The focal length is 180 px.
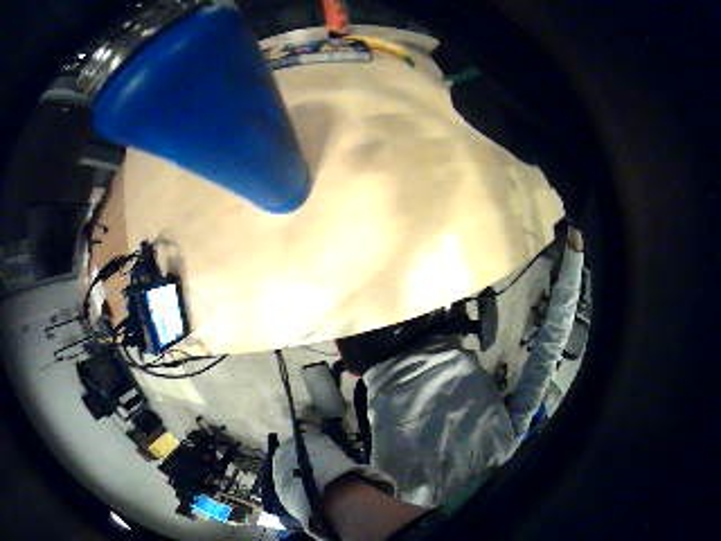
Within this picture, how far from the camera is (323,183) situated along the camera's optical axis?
0.26m

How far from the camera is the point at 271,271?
32.1 centimetres

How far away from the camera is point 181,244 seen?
0.35m

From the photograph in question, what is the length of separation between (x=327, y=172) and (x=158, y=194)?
430 millimetres

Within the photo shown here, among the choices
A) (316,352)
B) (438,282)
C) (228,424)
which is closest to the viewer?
(438,282)

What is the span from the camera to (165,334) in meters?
0.29

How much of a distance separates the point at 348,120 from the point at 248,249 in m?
0.29

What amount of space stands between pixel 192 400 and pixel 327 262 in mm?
2466

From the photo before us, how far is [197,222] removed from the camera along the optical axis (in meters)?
0.33

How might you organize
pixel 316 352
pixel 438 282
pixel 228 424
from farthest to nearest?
pixel 228 424, pixel 316 352, pixel 438 282

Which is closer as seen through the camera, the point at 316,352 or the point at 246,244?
the point at 246,244

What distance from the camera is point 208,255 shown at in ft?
1.12

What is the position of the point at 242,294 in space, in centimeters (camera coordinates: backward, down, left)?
(-34.5, 3.8, 13.6)

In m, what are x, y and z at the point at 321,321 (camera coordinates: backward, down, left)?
(-0.328, 0.087, -0.023)

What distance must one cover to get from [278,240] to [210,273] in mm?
177

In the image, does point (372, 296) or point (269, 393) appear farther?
point (269, 393)

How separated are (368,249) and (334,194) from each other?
0.10 m

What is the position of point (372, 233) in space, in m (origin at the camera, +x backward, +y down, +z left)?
(-0.269, -0.068, -0.103)

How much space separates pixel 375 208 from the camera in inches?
10.16

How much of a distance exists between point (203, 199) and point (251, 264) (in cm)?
17.6

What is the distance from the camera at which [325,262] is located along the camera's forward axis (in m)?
0.30

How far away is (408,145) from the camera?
8.57 inches

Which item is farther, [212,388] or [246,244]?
[212,388]
